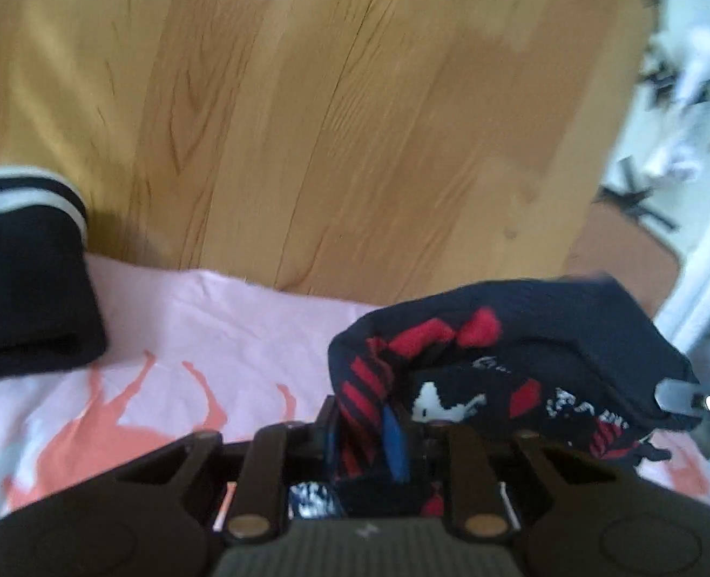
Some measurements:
What is the Euclidean distance between the spot at <159, 458> and the spot at <673, 117>?
a) 0.633 m
b) 1.359 m
c) 0.295 m
d) 2.918 m
Answer: a
Now determine: the spot at <660, 311> or the spot at <305, 130>, which is farther from the camera?
a) the spot at <305, 130>
b) the spot at <660, 311>
Answer: b
For this image, determine the depth of the spot at <159, 458>.
a) 0.079 m
b) 0.142 m
c) 0.044 m
Answer: a
How far is the spot at <551, 466> from me, looking through this camera?
a) 0.074 m
b) 0.247 m
c) 0.135 m
d) 0.450 m
Answer: a
